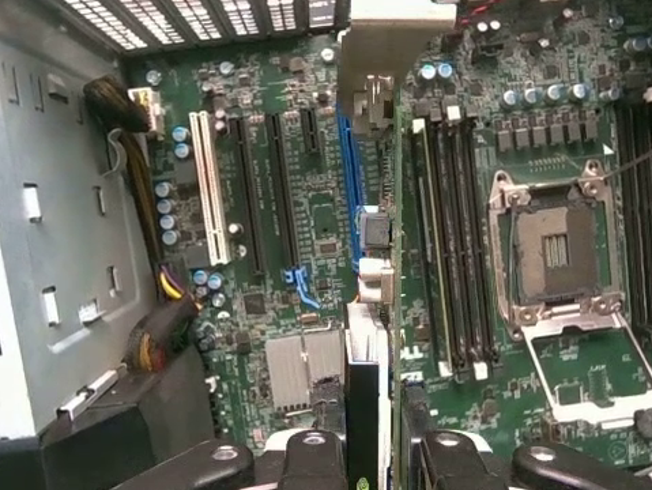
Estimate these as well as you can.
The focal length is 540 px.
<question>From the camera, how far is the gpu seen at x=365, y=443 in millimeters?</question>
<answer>128 millimetres.</answer>
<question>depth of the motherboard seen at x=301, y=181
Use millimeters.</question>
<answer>313 millimetres.</answer>
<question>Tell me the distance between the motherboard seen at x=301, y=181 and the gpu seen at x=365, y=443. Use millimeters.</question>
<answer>205 millimetres.</answer>
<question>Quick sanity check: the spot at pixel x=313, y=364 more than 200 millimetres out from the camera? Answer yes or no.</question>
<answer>Yes.</answer>
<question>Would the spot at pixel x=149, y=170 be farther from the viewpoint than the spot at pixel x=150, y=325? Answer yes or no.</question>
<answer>Yes.</answer>
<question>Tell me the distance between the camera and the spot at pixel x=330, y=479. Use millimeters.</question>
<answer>91 millimetres.</answer>
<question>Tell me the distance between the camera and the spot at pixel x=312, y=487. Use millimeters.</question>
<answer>89 millimetres.</answer>
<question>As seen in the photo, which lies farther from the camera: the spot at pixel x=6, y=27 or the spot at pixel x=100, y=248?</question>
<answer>The spot at pixel x=100, y=248.</answer>
